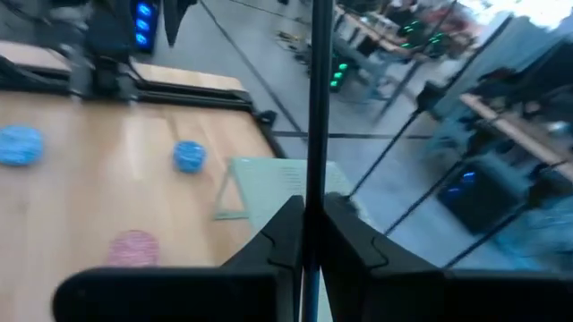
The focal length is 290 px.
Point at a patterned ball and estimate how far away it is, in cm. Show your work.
Position in the image: (190, 155)
Endpoints: (173, 156), (205, 156)
Size in the image = 205 - 173 = 32 px
Real size: about 6.0 cm
Distance from the camera = focal length * real size / size in the image = 290 * 6.0 / 32 = 54.4 cm
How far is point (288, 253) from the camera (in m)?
0.064
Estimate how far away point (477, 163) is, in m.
2.490
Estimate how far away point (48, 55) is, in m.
0.664
